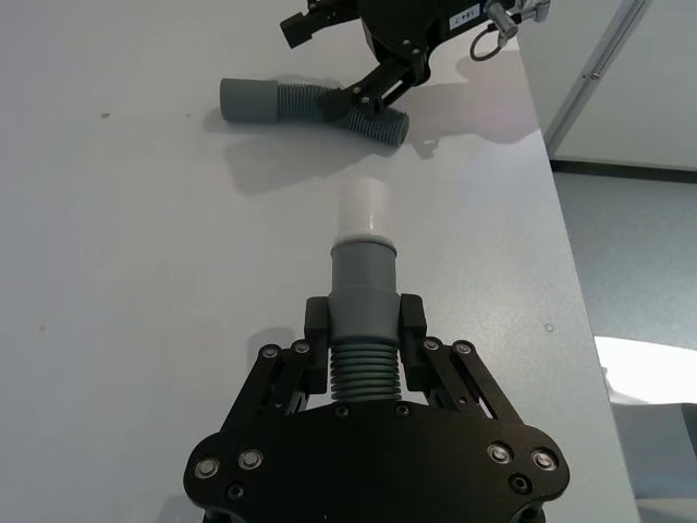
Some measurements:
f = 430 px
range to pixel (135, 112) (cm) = 28
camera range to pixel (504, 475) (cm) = 10
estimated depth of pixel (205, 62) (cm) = 33
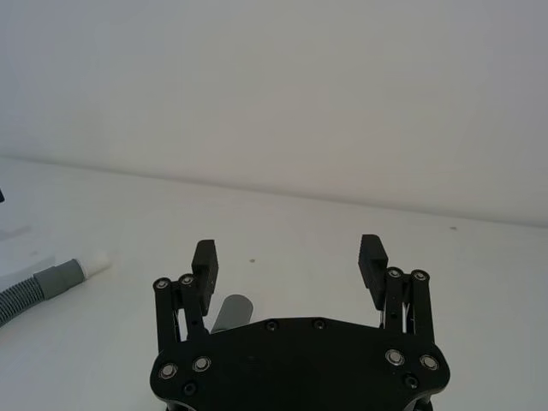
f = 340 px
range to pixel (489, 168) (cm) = 43
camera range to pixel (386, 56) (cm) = 40
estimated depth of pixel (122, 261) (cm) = 37
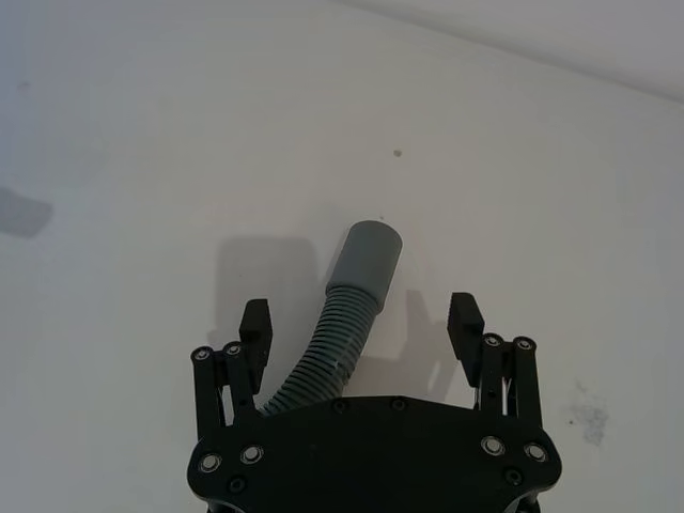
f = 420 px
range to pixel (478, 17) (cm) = 33
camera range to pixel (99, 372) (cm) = 17
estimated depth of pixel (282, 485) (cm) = 9
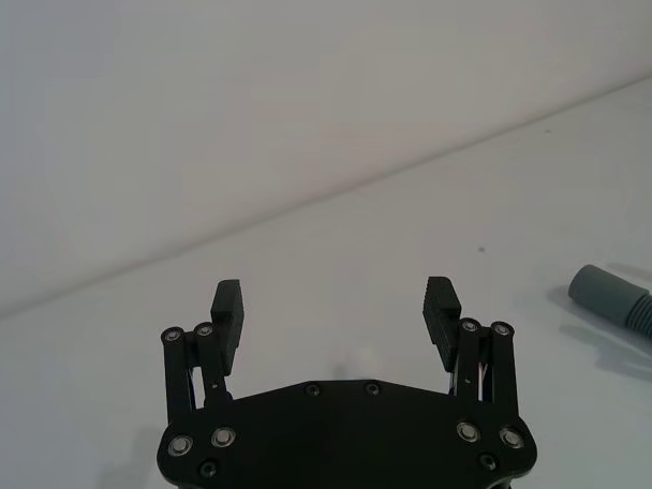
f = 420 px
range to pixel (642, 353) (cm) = 25
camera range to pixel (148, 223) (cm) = 38
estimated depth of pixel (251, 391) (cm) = 26
